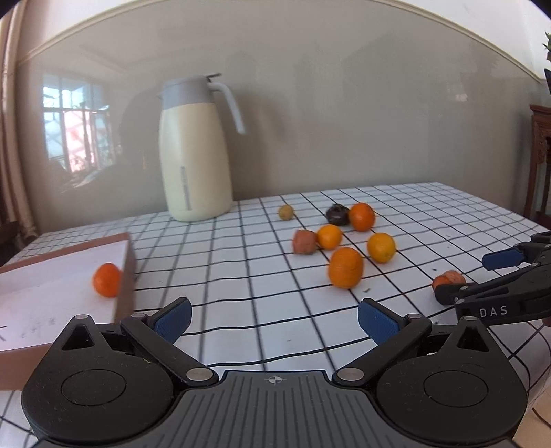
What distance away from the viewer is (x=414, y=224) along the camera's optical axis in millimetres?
385

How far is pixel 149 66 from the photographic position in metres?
0.459

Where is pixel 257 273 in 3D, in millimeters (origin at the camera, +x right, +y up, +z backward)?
(-21, -41, -294)

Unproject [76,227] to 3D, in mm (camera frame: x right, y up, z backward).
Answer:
(-508, 26, -517)

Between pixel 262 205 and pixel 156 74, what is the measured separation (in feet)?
1.349

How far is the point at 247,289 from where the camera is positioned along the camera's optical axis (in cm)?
26.6

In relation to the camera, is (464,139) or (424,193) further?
(464,139)

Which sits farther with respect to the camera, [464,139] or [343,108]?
[464,139]

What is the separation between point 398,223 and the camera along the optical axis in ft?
1.283

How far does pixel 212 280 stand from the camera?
0.939ft

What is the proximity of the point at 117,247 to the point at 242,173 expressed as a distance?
0.358 metres

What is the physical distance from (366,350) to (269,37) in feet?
2.113

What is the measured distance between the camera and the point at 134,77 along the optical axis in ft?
1.515

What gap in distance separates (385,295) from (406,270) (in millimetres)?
59

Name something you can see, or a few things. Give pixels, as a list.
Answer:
- shallow brown-walled box [125, 276]

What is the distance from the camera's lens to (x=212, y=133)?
1.433ft

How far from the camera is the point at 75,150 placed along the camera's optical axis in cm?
49.3

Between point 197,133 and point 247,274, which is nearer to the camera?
point 247,274
